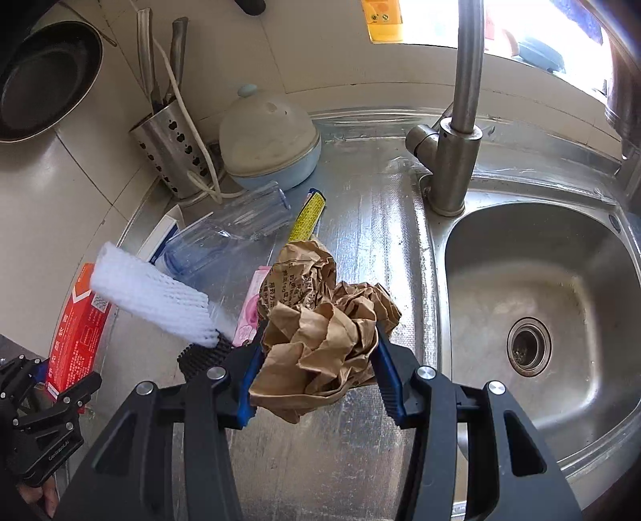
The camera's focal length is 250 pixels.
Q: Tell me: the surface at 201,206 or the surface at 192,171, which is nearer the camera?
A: Pretty sure it's the surface at 192,171.
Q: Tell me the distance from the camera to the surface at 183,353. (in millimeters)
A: Maybe 215 millimetres.
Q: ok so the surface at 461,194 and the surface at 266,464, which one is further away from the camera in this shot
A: The surface at 461,194 is the more distant one.
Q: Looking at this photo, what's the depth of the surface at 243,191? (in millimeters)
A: The camera is 335 millimetres from the surface at 243,191.
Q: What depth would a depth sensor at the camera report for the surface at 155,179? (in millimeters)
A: The camera is 366 millimetres from the surface at 155,179.
